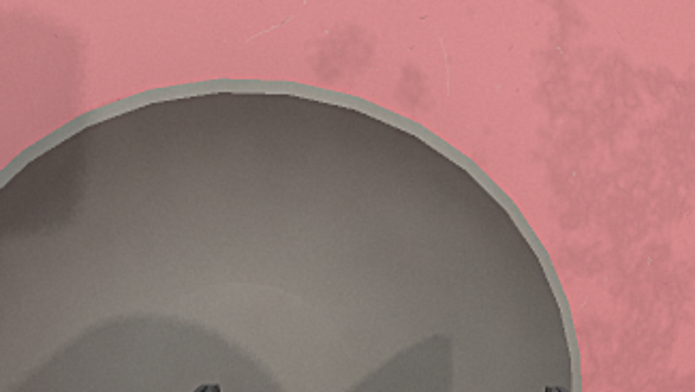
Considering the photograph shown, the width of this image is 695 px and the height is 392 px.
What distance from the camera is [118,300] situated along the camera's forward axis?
0.177 meters

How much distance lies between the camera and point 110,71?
17.6 cm

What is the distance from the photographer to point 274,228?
0.183m

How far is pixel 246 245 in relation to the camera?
0.184 m

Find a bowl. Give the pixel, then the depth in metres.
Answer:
(274,296), 0.187 metres

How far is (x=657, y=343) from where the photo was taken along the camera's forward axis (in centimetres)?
22.3
